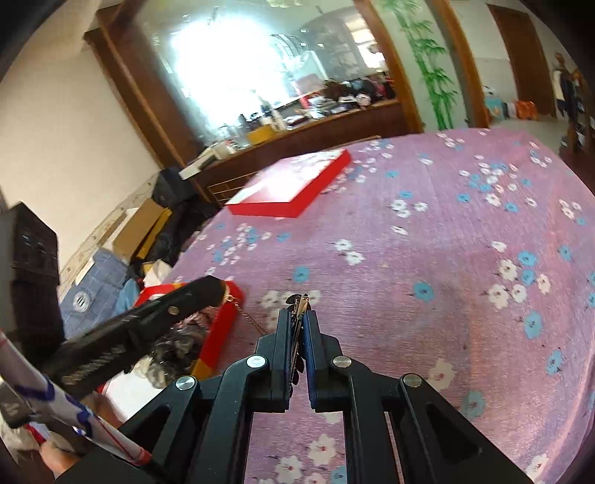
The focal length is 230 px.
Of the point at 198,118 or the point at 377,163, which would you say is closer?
the point at 377,163

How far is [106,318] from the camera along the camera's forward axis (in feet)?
3.122

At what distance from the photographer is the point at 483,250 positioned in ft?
0.627

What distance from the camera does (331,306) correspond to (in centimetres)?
24.2

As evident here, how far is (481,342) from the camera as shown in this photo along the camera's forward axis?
0.441 feet

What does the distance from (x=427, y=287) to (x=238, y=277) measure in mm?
275

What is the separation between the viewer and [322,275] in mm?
282

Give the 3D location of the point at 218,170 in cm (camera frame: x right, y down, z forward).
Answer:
(-39.2, -45.0, 108.0)

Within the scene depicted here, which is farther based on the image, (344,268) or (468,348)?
(344,268)

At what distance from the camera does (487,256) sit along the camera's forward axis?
184 mm

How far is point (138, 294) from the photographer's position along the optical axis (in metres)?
0.882

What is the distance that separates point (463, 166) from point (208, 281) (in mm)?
443

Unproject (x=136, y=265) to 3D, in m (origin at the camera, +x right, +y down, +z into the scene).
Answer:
(-0.855, 0.043, 1.033)

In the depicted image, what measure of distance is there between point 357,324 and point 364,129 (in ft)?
2.251

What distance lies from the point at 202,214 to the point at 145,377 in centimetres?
117.5

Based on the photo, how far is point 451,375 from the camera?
0.132 metres

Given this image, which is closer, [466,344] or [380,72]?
[466,344]

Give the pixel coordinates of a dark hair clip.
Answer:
(299, 302)
